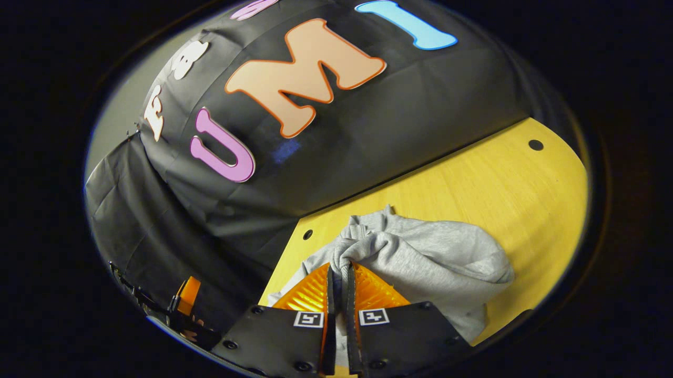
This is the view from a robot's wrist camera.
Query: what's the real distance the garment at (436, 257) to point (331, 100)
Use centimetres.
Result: 47.3 cm
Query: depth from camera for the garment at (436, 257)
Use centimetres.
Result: 23.4 cm
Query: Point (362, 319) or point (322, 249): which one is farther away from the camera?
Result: point (322, 249)
